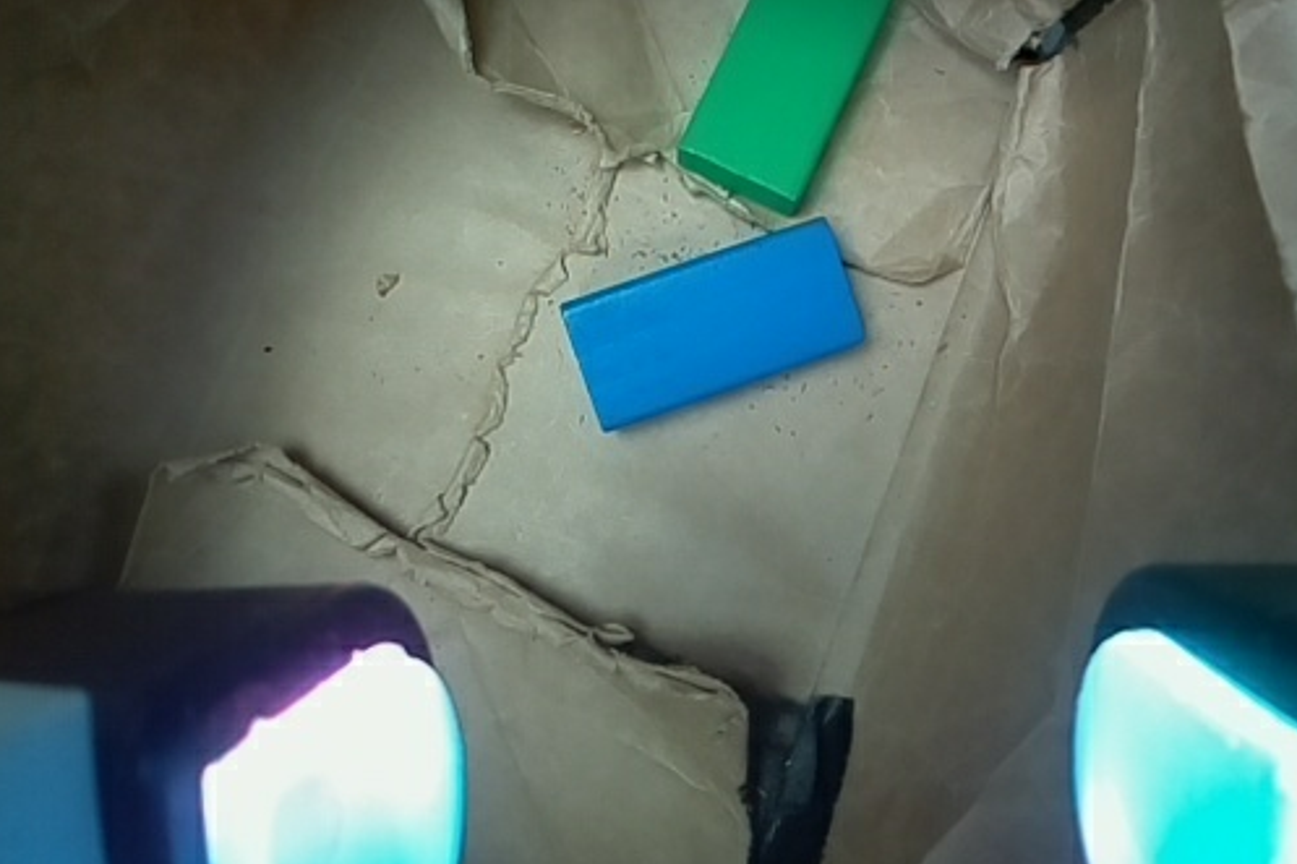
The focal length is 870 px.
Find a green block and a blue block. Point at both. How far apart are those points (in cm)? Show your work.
Green block: at (776, 95), depth: about 20.1 cm
Blue block: at (724, 319), depth: about 19.8 cm
Gap across the image: about 5.4 cm
Depth gap = 20.1 - 19.8 = 0.3 cm
Straight-line distance = sqrt(gap across the image^2 + depth gap^2) = sqrt(5.4^2 + 0.3^2) = 5.4 cm
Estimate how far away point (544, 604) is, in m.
0.199
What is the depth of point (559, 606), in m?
0.205
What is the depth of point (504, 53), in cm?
20.4
